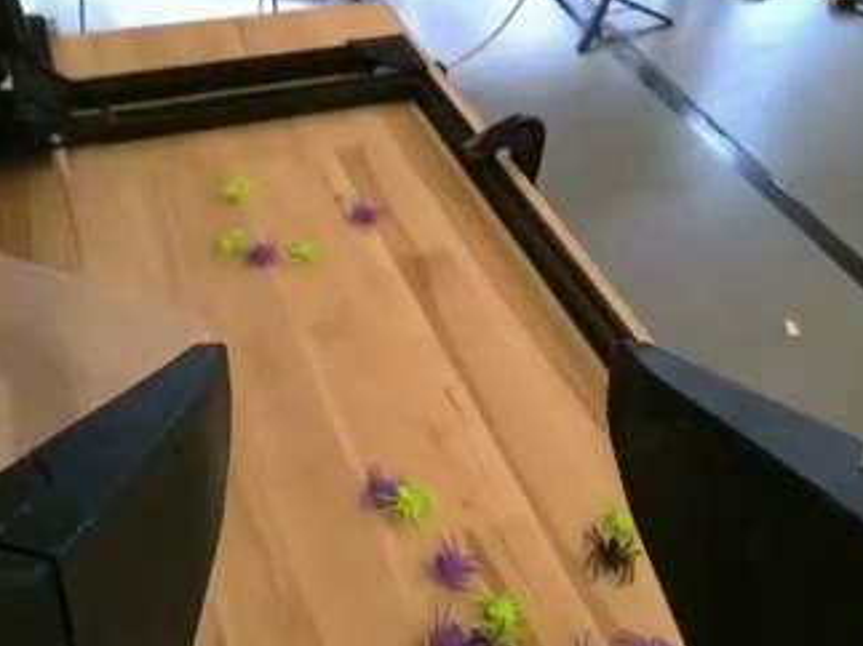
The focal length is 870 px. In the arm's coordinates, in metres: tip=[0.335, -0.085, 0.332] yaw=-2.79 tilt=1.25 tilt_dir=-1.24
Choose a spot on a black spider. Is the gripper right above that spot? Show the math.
Black spider: pixel (610, 561)
Spot straight below the gripper: below the picture
Error right in the picture: about 0.149 m
Error up in the picture: about 0.176 m
Picture right, in the arm's axes = (cos(yaw), sin(yaw)) = (cos(-2.79), sin(-2.79)) = (-0.939, -0.344)
Picture up, in the arm's axes = (-sin(yaw), cos(yaw)) = (0.344, -0.939)
Move = error right * picture right + error up * picture up = 0.149 * (-0.939, -0.344) + 0.176 * (0.344, -0.939) = (-0.079, -0.217) m
Goal = tip + move = (0.335, -0.085) + (-0.079, -0.217) = (0.256, -0.302) m
Length of the move = sqrt((-0.079)^2 + (-0.217)^2) = 0.231 m
Lined up (within 0.02 m)? 0.231 >= 0.02, so no
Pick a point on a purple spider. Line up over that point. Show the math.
Purple spider: pixel (450, 567)
Spot straight below the gripper: below the picture
Error right in the picture: about 0.061 m
Error up in the picture: about 0.170 m
Picture right, in the arm's axes = (cos(yaw), sin(yaw)) = (cos(-2.79), sin(-2.79)) = (-0.939, -0.344)
Picture up, in the arm's axes = (-sin(yaw), cos(yaw)) = (0.344, -0.939)
Move = error right * picture right + error up * picture up = 0.061 * (-0.939, -0.344) + 0.170 * (0.344, -0.939) = (0.001, -0.181) m
Goal = tip + move = (0.335, -0.085) + (0.001, -0.181) = (0.336, -0.266) m
Length of the move = sqrt(0.001^2 + (-0.181)^2) = 0.181 m
Lined up before the move (within 0.02 m)? 0.181 >= 0.02, so no
